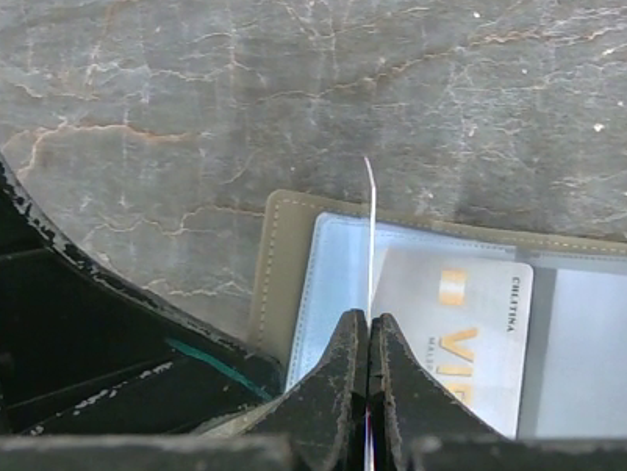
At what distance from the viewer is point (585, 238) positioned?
20.4cm

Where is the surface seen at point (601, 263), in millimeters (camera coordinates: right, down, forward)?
(95, 9, 193)

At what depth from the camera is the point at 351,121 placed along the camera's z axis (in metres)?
0.244

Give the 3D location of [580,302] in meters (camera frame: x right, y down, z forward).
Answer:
(0.087, 0.022, 0.191)

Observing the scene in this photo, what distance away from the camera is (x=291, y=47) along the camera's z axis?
258 millimetres

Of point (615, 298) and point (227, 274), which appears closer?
point (615, 298)

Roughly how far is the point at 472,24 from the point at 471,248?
0.291ft

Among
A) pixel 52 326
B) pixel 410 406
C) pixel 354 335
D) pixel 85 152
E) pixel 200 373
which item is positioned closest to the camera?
pixel 410 406

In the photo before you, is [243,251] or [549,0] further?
[243,251]

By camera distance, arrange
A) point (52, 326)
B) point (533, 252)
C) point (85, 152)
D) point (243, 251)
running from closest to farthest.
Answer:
point (52, 326)
point (533, 252)
point (243, 251)
point (85, 152)

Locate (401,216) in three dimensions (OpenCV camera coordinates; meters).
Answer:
(0.033, -0.007, 0.231)

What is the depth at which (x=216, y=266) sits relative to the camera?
0.851 feet

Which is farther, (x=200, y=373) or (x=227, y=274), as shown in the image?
(x=227, y=274)

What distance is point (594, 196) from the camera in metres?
0.205

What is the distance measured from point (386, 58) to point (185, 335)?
0.441 feet

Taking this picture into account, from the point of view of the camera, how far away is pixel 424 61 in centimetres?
23.5

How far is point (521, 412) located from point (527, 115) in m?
0.105

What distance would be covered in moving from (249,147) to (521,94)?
0.364 feet

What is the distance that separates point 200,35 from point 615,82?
172mm

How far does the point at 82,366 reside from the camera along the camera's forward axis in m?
0.156

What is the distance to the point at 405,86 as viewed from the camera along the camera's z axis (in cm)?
23.7

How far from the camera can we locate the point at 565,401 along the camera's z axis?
0.191 metres
